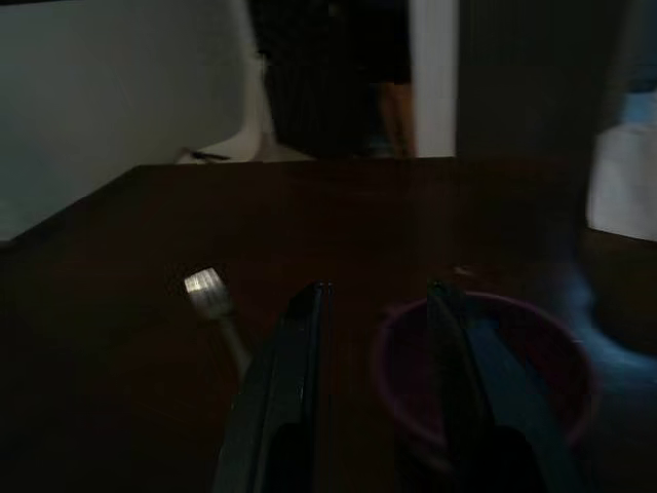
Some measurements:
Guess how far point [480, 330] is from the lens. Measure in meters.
0.078 m
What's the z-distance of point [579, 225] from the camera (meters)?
0.366 m
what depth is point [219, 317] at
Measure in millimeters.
317 mm
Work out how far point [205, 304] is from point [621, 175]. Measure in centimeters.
36.0 cm
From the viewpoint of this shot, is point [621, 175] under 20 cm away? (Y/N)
N
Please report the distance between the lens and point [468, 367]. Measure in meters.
0.081 m
